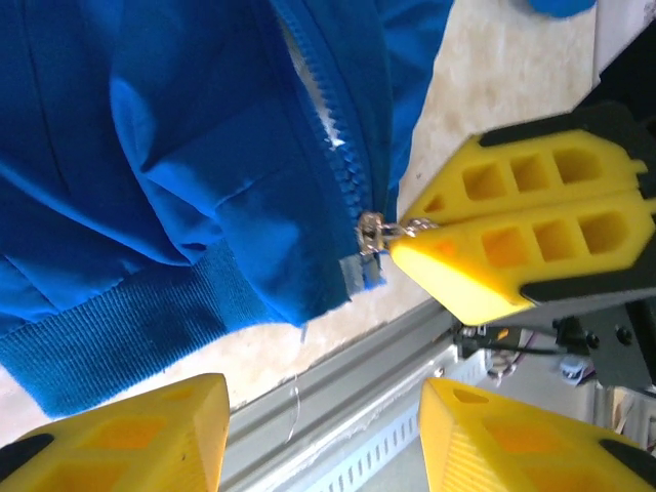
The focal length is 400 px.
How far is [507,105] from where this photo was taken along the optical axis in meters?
0.413

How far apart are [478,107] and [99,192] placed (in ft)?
1.114

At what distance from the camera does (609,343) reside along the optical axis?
0.139m

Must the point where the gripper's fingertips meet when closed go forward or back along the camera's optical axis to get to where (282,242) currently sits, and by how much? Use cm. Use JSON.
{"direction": "forward", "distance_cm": 4.3}

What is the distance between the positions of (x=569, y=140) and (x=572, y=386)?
70.7 cm

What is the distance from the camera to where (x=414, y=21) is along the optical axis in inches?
10.11

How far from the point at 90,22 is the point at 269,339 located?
0.191 metres

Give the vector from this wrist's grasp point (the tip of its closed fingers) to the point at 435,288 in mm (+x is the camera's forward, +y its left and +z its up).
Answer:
(30, -34, 22)

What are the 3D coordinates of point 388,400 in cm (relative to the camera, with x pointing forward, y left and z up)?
(35.1, -5.9, -13.2)

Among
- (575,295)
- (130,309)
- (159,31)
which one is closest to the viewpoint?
(575,295)

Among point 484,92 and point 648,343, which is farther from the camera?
point 484,92

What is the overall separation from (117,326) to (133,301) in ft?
0.039

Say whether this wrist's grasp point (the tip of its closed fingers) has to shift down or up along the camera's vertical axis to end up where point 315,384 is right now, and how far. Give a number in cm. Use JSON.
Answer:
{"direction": "down", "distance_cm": 6.4}

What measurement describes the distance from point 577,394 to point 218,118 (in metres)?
0.778

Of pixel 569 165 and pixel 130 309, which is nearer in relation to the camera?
pixel 569 165

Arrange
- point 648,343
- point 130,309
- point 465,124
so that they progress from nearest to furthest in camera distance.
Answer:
point 648,343, point 130,309, point 465,124

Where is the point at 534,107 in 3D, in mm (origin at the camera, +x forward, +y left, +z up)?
(452, -241, 161)

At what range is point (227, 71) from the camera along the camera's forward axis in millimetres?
154

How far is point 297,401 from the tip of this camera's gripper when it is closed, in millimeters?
205

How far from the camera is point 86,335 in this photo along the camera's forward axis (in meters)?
0.164

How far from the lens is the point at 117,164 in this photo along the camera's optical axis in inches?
6.76

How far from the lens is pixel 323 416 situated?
0.992 ft

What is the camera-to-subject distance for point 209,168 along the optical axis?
0.144 m

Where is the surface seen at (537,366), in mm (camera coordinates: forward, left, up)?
(555, -300, -162)

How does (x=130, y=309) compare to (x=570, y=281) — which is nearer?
(x=570, y=281)

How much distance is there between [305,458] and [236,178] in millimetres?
237

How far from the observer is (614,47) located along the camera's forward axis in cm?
56.2
